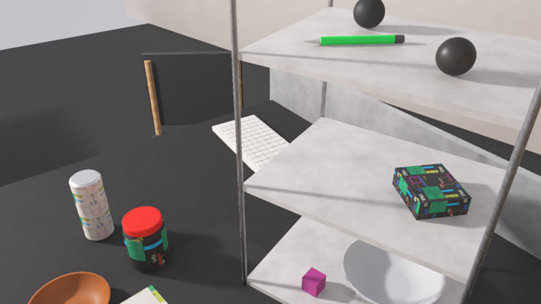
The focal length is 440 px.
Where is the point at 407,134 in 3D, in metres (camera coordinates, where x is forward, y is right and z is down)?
(0.952, 0.298, -0.039)

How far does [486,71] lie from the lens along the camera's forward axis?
0.474 metres

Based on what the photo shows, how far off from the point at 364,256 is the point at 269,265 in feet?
0.546

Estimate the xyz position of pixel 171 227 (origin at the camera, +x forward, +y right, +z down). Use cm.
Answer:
(86.4, -19.6, 14.9)

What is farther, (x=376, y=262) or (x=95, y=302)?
(x=376, y=262)

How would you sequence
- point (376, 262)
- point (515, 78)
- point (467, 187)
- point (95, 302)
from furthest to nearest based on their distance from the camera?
1. point (376, 262)
2. point (95, 302)
3. point (467, 187)
4. point (515, 78)

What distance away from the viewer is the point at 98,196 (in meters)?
0.784

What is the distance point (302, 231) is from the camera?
840 mm

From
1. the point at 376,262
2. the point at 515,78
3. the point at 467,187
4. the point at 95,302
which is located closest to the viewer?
the point at 515,78

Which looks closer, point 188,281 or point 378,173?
point 378,173

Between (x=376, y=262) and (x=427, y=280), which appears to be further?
(x=376, y=262)

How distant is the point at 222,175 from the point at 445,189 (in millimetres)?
552

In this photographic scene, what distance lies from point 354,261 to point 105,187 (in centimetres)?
56.5

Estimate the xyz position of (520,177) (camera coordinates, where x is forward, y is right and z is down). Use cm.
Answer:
(77.3, 44.2, 4.4)

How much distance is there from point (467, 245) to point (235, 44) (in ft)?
1.214

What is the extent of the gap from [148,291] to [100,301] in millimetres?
103

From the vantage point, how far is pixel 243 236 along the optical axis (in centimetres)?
68.1

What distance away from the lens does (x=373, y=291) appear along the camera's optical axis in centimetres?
71.4

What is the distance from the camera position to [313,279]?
0.704m

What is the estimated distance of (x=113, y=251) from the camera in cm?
80.8

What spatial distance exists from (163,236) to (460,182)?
0.485 m

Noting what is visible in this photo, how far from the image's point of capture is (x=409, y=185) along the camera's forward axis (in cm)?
58.3

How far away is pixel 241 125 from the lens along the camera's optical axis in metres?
1.177
